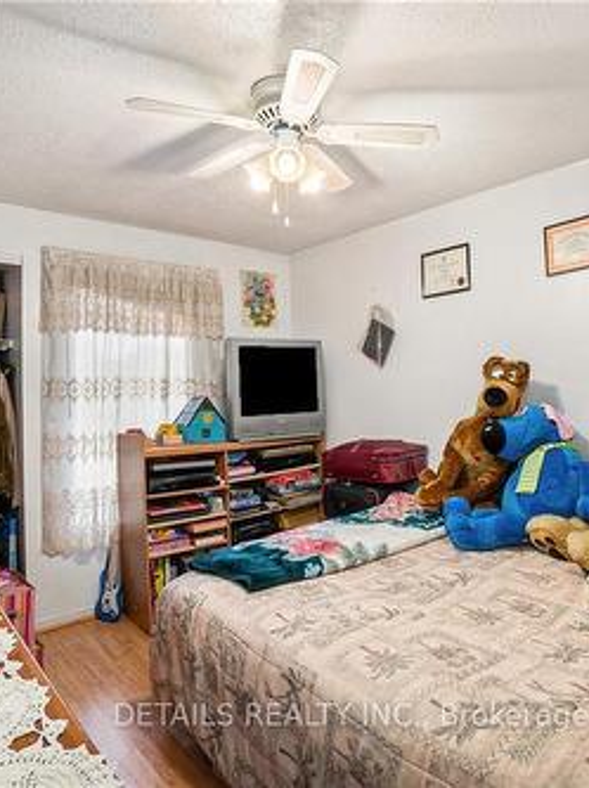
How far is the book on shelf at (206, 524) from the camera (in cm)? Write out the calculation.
Edges: (185, 530), (227, 521)
True span ~ 25.9 cm
Span in the image = sqrt((227 - 185)**2 + (530 - 521)**2) = 43 px
Focal length ~ 530 px
Distance = focal length * true span / span in the image = 530 * 25.9 / 43 = 319.2 cm
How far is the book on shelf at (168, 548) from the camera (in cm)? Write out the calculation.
Edges: (148, 550), (192, 545)
True span ~ 25.4 cm
Span in the image = sqrt((192 - 148)**2 + (550 - 545)**2) = 44 px
Distance = focal length * true span / span in the image = 530 * 25.4 / 44 = 306.0 cm
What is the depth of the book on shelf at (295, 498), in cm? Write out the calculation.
Edges: (275, 502), (322, 496)
True span ~ 32.0 cm
Span in the image = sqrt((322 - 275)**2 + (502 - 496)**2) = 47 px
Distance = focal length * true span / span in the image = 530 * 32.0 / 47 = 360.9 cm
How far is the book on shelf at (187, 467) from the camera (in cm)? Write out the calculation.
Edges: (149, 469), (215, 465)
True span ~ 39.1 cm
Span in the image = sqrt((215 - 149)**2 + (469 - 465)**2) = 66 px
Distance = focal length * true span / span in the image = 530 * 39.1 / 66 = 314.0 cm
